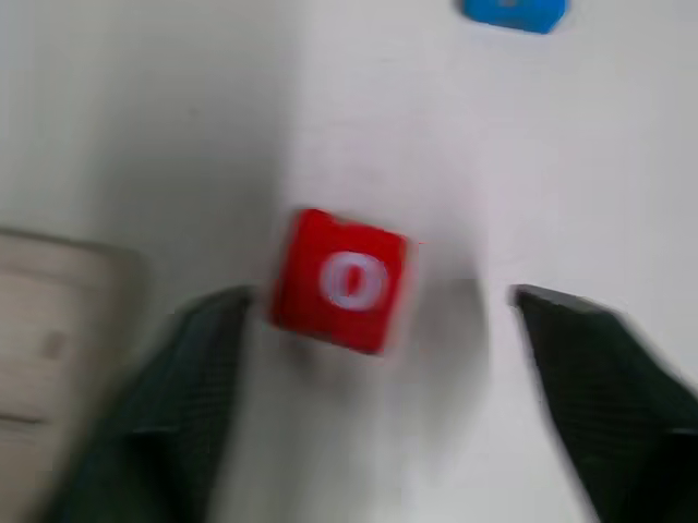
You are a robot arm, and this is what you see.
the surface at (266,88) range from camera: 13.6 centimeters.
distance from the surface at (419,296) to the surface at (266,88): 8.0 centimeters.
measured depth of the surface at (419,296): 12.2 centimeters.
the surface at (243,150) to the surface at (493,289) straight line: 8.5 centimeters.
distance between the surface at (389,354) and the surface at (307,423): 2.9 centimeters.
